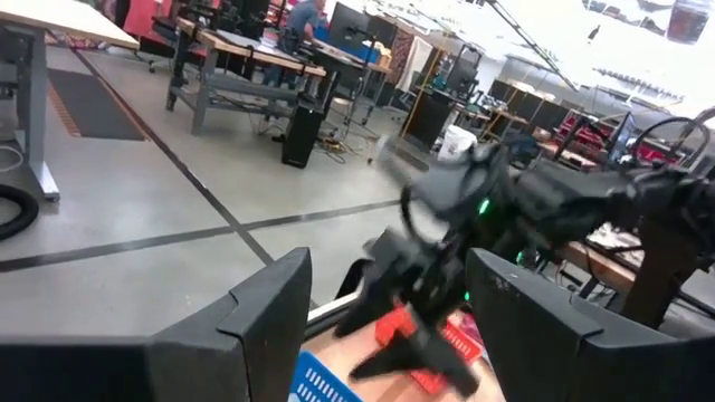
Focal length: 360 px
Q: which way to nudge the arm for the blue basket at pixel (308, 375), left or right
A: Left
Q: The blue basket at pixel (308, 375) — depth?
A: 44 centimetres
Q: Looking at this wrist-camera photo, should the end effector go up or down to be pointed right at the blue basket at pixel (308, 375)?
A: Down
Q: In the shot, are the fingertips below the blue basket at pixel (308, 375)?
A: No
